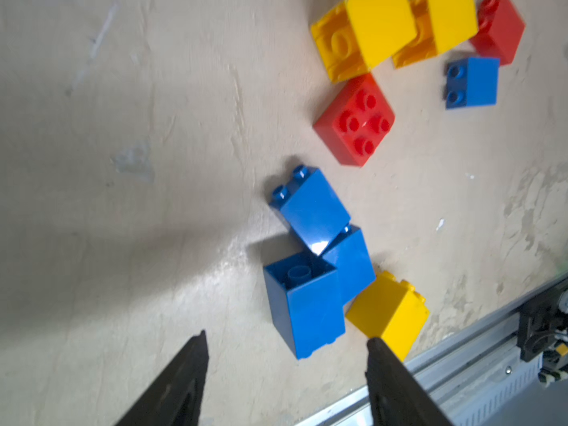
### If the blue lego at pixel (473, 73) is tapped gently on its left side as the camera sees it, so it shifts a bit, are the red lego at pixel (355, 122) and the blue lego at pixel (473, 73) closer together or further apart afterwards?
further apart

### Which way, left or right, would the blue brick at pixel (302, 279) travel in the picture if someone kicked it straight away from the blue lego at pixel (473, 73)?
left

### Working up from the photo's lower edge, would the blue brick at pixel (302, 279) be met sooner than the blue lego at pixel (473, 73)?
yes

